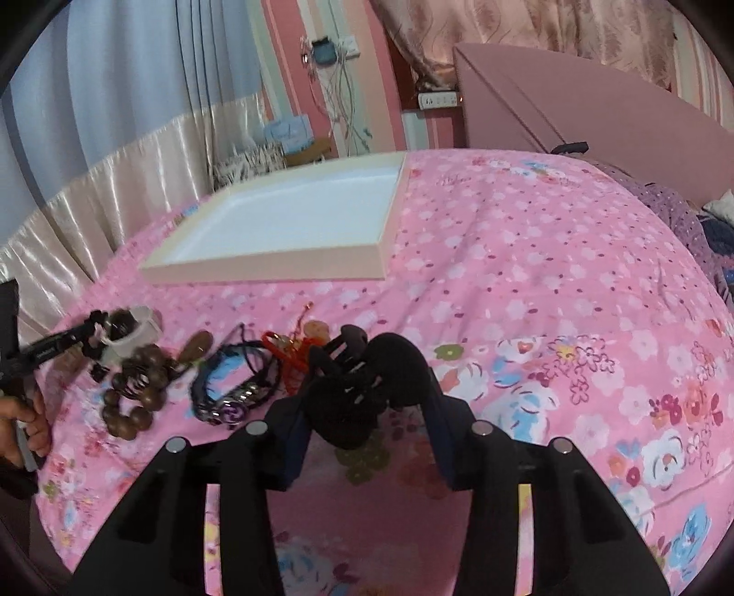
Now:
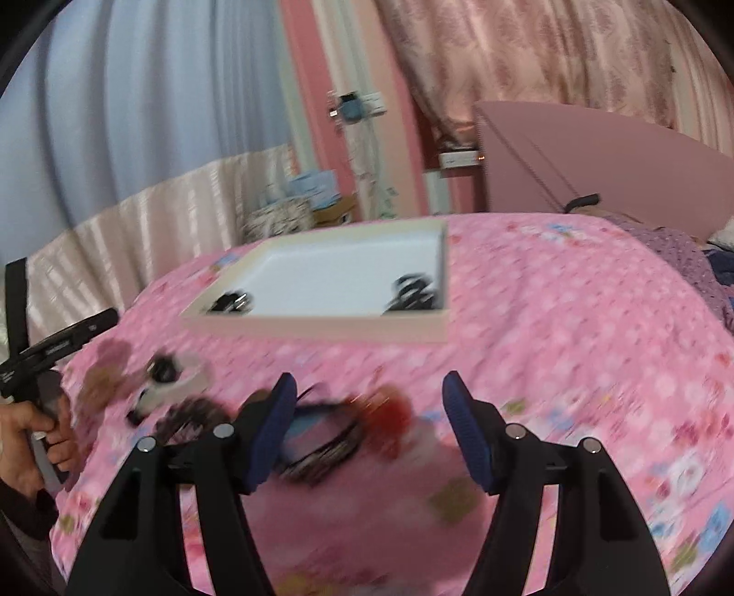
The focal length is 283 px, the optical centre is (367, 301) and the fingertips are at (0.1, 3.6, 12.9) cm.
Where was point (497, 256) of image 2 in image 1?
[457, 189]
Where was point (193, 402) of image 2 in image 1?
[141, 353]
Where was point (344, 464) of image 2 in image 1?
[262, 407]
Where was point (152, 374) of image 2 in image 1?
[112, 330]
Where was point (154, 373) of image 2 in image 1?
[113, 329]
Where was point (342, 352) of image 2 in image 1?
[277, 290]
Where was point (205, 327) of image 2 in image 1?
[160, 277]
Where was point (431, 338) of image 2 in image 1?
[367, 273]
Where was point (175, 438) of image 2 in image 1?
[125, 391]
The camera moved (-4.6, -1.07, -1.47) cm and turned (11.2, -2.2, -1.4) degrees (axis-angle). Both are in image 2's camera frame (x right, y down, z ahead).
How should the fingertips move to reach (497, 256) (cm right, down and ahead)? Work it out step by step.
In image 1: (457, 189)
Lens distortion: too large to triangulate
Depth by eye ≈ 32.4 cm
Right of the camera ≈ 16.2 cm
Down from the camera ≈ -5.5 cm
From the fingertips = (right, down, depth) - fingertips = (16.2, -5.5, 32.4) - (0.1, 3.6, 12.9) = (16.1, -9.1, 19.5) cm
If I closed now, would that point be between the fingertips? no
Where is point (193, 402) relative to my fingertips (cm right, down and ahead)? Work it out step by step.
In image 1: (141, 353)
Lens distortion: too large to triangulate
Depth by eye ≈ 19.6 cm
Right of the camera ≈ -14.7 cm
Down from the camera ≈ 8.6 cm
From the fingertips = (right, down, depth) - fingertips = (-14.7, 8.6, 19.6) - (0.1, 3.6, 12.9) = (-14.8, 5.0, 6.7) cm
If I closed now, would that point be between the fingertips? no
